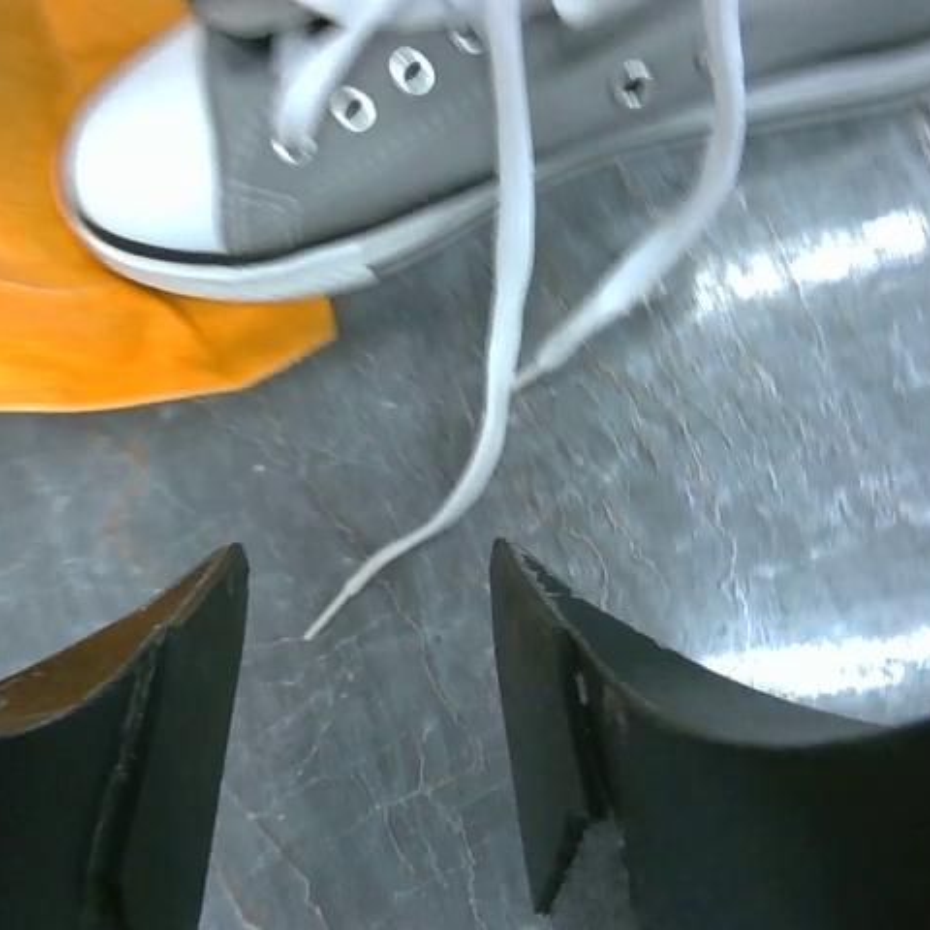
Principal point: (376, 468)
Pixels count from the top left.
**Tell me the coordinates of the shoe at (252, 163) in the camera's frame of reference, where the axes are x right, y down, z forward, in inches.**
-1.2, -2.9, 7.3

